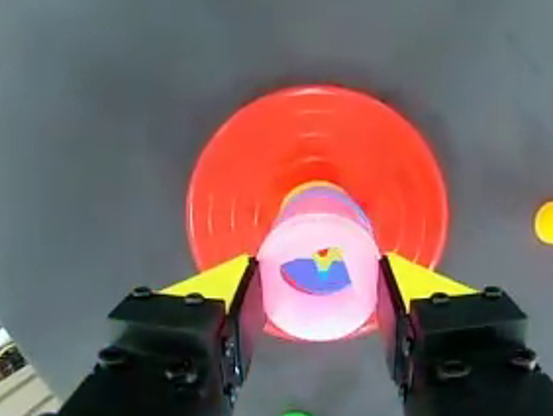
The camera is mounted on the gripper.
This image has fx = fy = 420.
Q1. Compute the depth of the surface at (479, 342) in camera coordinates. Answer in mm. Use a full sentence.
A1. The surface at (479, 342) sits 81 mm from the camera.

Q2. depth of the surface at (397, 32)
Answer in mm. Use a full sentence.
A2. The surface at (397, 32) appears at a camera distance of 261 mm.

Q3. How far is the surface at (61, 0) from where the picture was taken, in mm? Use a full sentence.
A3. The camera sees the surface at (61, 0) at a depth of 280 mm.

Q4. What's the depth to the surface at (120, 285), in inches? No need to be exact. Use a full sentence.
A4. The distance between the lens and the surface at (120, 285) is 12 in.

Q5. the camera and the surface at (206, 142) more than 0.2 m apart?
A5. yes

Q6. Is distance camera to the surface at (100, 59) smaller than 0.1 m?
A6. no

